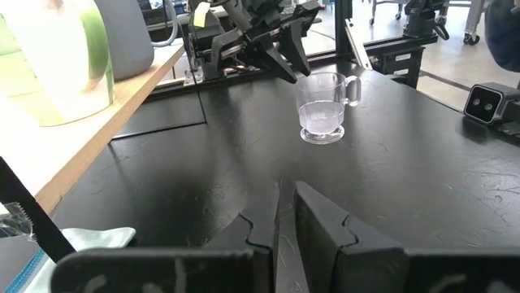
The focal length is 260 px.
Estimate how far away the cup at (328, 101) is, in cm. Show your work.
Actual size ≈ 9.9 cm
Opposite edges: (328, 72), (328, 142)
Apparent size = 142 - 72 = 70 px
Distance = focal length * actual size / apparent size = 260 * 9.9 / 70 = 36.8 cm
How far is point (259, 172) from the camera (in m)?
0.342
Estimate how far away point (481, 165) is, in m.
0.288
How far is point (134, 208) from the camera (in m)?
0.320
